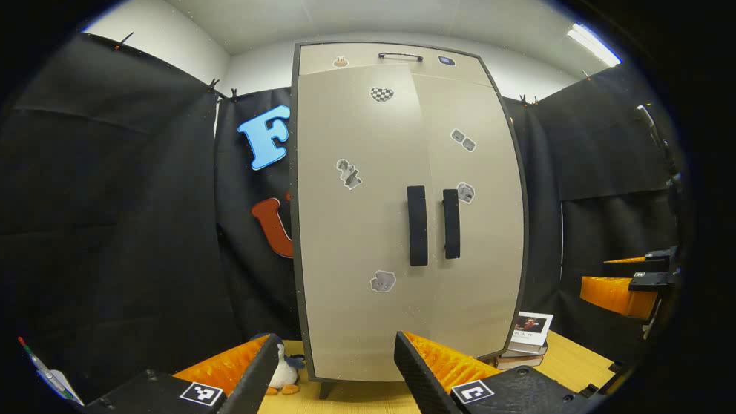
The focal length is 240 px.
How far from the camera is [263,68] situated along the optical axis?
1187 millimetres

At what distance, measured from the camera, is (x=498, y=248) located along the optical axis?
43.6 cm

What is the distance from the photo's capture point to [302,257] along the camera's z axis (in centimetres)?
40.2

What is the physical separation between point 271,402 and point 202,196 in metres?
0.917

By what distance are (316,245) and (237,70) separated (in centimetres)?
155.2

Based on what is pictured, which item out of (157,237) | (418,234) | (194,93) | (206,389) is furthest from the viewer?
(194,93)

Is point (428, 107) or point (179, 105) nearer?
point (428, 107)

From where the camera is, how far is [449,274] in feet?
1.345

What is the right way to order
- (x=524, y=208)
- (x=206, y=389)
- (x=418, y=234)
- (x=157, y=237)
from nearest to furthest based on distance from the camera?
(x=206, y=389)
(x=418, y=234)
(x=524, y=208)
(x=157, y=237)

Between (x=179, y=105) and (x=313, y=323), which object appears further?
(x=179, y=105)

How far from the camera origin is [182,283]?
25.20 inches

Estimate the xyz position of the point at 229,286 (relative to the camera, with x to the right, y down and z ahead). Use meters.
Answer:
(-0.649, 0.415, 0.937)

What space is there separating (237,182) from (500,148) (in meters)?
1.021

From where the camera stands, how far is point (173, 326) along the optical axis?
1.748 ft

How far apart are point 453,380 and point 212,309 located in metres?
1.065

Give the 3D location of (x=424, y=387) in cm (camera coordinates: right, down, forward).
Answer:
(2.9, 9.0, 7.6)

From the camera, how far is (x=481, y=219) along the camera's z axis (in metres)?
0.428

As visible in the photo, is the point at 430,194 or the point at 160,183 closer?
the point at 430,194

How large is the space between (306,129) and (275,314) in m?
0.982

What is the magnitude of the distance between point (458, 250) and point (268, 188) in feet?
2.867

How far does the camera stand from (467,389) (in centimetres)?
5.7

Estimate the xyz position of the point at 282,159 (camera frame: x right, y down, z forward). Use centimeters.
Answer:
(-38.0, -25.1, 102.4)

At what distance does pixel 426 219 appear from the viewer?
392 millimetres
